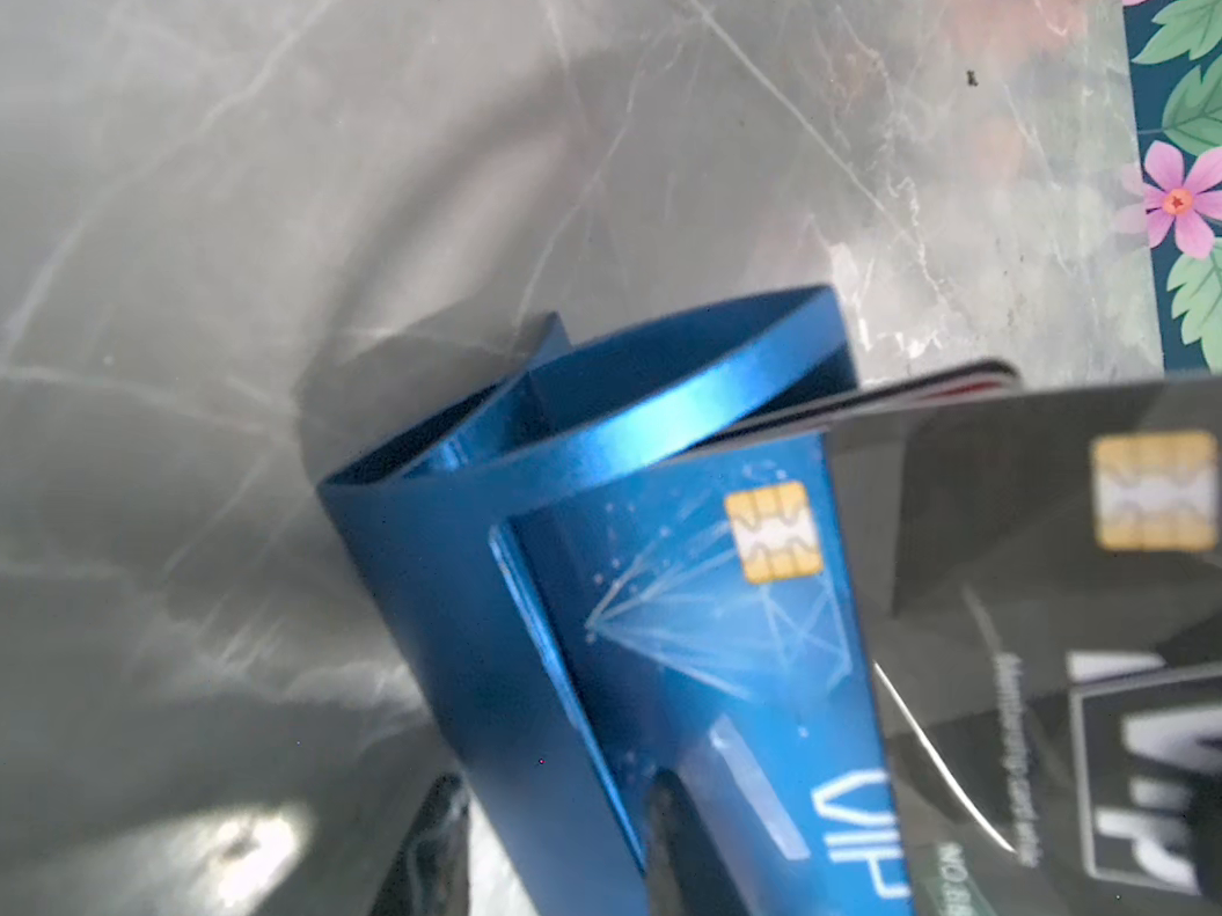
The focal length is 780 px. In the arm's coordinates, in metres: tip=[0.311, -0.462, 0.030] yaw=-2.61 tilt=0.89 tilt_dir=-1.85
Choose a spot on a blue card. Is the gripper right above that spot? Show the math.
Blue card: pixel (729, 634)
Where the gripper would land: (578, 806)
Offset right in the picture ≈ 0.002 m
Offset up in the picture ≈ 0.023 m
Picture right, in the arm's axes = (cos(yaw), sin(yaw)) = (cos(-2.61), sin(-2.61)) = (-0.862, -0.507)
Picture up, in the arm's axes = (-sin(yaw), cos(yaw)) = (0.507, -0.862)
Move = offset right × picture right + offset up × picture up = 0.002 × (-0.862, -0.507) + 0.023 × (0.507, -0.862) = (0.010, -0.021) m
New position = tip + move = (0.311, -0.462) + (0.010, -0.021) = (0.321, -0.483) m
Distance to move = √(0.010² + (-0.021)²) = 0.023 m
Lined up (within 0.02 m)? 0.023 ≥ 0.02, so no
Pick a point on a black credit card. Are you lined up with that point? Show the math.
Black credit card: pixel (1179, 590)
Where the gripper would land: (578, 806)
Offset right in the picture ≈ 0.016 m
Offset up in the picture ≈ 0.030 m
Picture right, in the arm's axes = (cos(yaw), sin(yaw)) = (cos(-2.61), sin(-2.61)) = (-0.862, -0.507)
Picture up, in the arm's axes = (-sin(yaw), cos(yaw)) = (0.507, -0.862)
Move = offset right × picture right + offset up × picture up = 0.016 × (-0.862, -0.507) + 0.030 × (0.507, -0.862) = (0.001, -0.034) m
New position = tip + move = (0.311, -0.462) + (0.001, -0.034) = (0.312, -0.496) m
Distance to move = √(0.001² + (-0.034)²) = 0.034 m
Lined up (within 0.02 m)? 0.034 ≥ 0.02, so no
